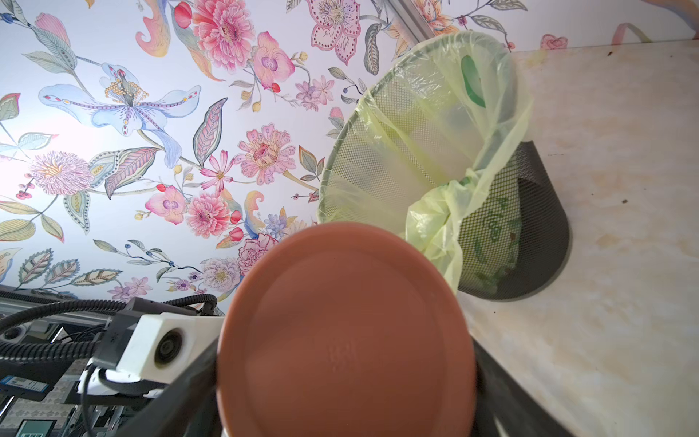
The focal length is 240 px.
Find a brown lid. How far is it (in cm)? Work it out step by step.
Location: (346, 348)
Opposite edges: (222, 329), (466, 329)
Span in pixels = 466 - 222 = 244 px
True span: about 7.8 cm
Depth = focal length * true span / span in pixels = 240 * 7.8 / 244 = 7.7 cm
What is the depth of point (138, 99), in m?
0.508
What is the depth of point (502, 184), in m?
0.214
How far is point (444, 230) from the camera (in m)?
0.156
